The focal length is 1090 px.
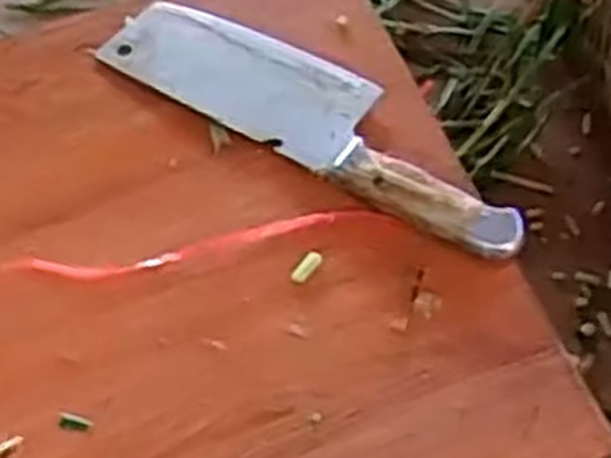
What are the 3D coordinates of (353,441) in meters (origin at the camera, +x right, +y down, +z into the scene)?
(0.023, 0.105, 0.543)

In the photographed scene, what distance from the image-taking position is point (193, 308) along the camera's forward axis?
58.2 cm

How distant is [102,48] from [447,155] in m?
0.23

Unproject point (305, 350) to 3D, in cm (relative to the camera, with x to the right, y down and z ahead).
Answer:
(0.0, 6.3, 56.9)

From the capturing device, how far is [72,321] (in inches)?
23.06

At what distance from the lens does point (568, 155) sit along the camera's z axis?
3.313 feet

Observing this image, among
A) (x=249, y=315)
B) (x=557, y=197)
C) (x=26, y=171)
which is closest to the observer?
(x=249, y=315)

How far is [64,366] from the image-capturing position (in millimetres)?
573

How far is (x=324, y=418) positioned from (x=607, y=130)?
1.868 ft

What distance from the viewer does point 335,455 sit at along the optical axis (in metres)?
0.54

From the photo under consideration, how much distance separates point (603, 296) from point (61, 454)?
53.5cm

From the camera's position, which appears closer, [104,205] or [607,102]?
[104,205]

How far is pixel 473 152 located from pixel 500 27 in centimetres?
15.4

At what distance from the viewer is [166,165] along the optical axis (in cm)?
63.6

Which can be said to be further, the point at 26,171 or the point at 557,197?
the point at 557,197

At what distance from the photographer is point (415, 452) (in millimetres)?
541

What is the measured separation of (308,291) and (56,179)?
167 millimetres

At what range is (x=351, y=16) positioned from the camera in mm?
699

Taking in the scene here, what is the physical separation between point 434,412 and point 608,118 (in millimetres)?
545

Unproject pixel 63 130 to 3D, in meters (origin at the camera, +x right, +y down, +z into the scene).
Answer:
(-0.147, -0.060, 0.656)

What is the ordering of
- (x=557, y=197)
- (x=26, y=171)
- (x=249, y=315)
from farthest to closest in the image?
(x=557, y=197) → (x=26, y=171) → (x=249, y=315)

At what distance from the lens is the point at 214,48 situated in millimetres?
678

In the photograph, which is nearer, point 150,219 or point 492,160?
point 150,219
